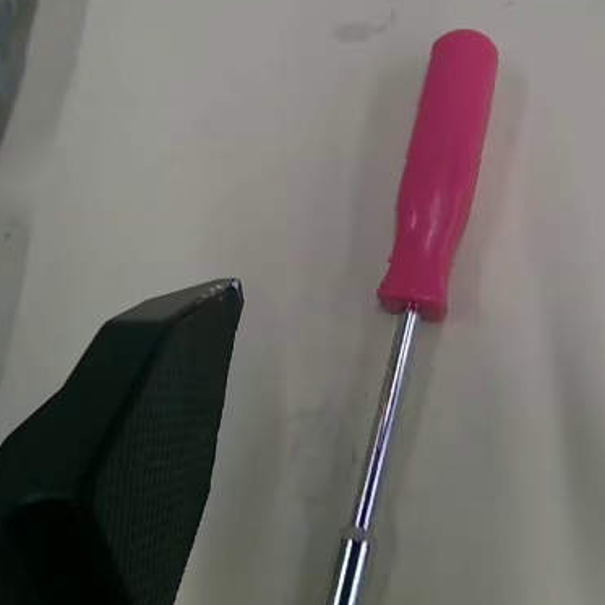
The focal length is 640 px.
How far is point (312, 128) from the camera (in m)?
0.191
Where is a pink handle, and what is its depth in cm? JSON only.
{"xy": [443, 163], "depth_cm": 16.2}
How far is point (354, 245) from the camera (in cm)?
17.5
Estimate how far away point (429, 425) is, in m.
0.155
